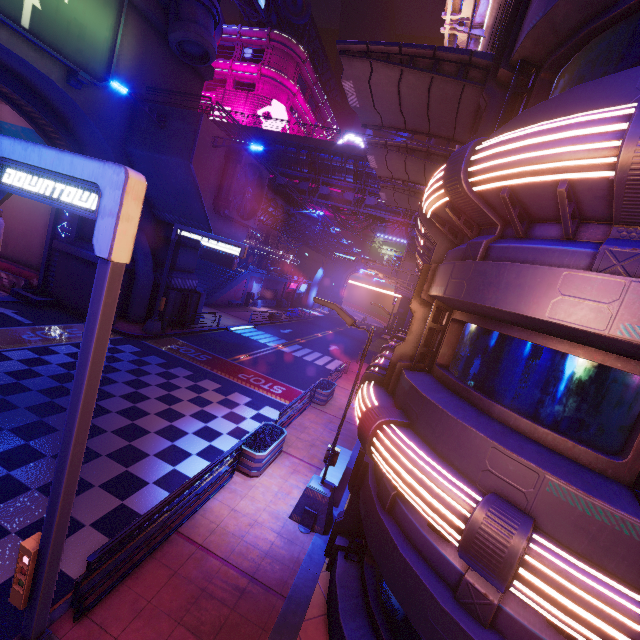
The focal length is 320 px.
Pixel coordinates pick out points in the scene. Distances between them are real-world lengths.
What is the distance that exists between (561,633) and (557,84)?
8003 millimetres

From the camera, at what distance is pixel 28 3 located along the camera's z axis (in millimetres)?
13070

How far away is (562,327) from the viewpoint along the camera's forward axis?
3854 mm

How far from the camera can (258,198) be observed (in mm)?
23891

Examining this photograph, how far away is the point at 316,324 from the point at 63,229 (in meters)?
31.5

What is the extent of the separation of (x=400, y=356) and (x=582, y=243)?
13.3 ft

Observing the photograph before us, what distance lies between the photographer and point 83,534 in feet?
23.3

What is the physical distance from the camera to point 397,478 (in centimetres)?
473

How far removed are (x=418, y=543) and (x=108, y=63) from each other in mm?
23724

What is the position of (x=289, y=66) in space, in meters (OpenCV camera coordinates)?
(-4.40, -36.56, 46.16)

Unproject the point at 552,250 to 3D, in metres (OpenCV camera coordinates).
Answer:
(3.13, -0.94, 4.31)

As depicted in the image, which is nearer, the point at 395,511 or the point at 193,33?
the point at 395,511

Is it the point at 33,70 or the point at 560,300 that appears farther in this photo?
the point at 33,70

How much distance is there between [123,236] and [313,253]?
6646cm

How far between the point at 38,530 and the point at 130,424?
459cm

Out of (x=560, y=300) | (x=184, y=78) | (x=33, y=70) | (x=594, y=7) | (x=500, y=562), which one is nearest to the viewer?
(x=500, y=562)

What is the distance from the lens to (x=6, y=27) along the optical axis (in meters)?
13.2

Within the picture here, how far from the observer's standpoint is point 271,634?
609 cm

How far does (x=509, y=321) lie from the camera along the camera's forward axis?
15.4 feet

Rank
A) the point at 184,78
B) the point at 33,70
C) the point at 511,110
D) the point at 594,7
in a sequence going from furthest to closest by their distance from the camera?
the point at 184,78, the point at 33,70, the point at 511,110, the point at 594,7

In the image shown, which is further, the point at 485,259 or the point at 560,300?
the point at 485,259

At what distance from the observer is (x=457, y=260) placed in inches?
236

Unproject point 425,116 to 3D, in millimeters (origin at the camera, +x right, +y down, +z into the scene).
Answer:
(3423, -6603, 10383)
